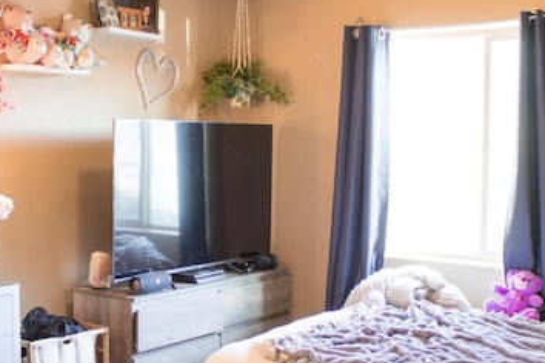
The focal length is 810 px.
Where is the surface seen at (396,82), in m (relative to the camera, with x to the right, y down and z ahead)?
(0.71, -0.57, 4.74)

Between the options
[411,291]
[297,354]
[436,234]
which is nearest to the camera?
[297,354]

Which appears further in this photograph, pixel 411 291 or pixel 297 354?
pixel 411 291

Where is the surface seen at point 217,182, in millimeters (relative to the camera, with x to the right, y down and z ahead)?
(-302, 4, 4486)

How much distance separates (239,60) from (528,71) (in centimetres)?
172

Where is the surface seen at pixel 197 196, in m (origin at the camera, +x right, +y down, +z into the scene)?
(-0.40, 0.08, 4.34)

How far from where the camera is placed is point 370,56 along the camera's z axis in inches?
179

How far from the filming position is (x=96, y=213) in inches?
166

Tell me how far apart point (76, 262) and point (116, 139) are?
0.73m

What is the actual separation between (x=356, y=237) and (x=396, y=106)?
2.60 feet

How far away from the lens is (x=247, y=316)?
4.51 m

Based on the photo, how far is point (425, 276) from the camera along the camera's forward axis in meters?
4.07

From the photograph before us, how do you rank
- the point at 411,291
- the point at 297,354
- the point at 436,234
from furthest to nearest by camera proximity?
the point at 436,234 > the point at 411,291 > the point at 297,354

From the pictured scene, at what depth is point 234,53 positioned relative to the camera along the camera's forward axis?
508 centimetres

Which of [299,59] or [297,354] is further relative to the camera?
[299,59]

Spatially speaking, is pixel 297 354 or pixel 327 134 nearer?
pixel 297 354

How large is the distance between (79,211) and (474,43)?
7.60 feet

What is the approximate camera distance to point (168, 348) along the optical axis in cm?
397

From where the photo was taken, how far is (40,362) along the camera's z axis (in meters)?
3.48

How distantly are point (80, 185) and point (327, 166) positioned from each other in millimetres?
1496

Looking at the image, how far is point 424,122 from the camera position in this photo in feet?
15.4

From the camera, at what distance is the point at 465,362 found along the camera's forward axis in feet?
9.91

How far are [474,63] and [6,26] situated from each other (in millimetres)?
2482
